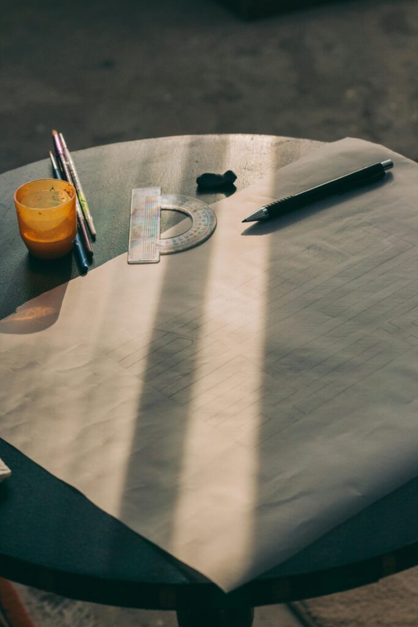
Q: Depth reading at the black mechanical pencil at pixel (322, 190) in cm? Roughly is fine.
A: Looks like 99 cm.
Q: Quick question, how long is the black mechanical pencil at pixel (322, 190) in cm? Roughly is fine.
A: Maybe 15 cm.
Q: Not the length, the width: how wide is the orange plastic cup in cm? Roughly is fine.
A: I'd say 5 cm.
Q: What's the depth of the blue pencil at pixel (77, 237) in this frame in cm? Roughly is fine.
A: 96 cm.
Q: Looking at the black mechanical pencil at pixel (322, 190), how wide is it in cm? Roughly is fine.
A: 1 cm, roughly.
Q: Tell me the distance between the blue pencil at pixel (77, 237) and the orange plastic cup at pixel (47, 217). I need it in cm. Roughly is fine.
A: Roughly 4 cm in a straight line.
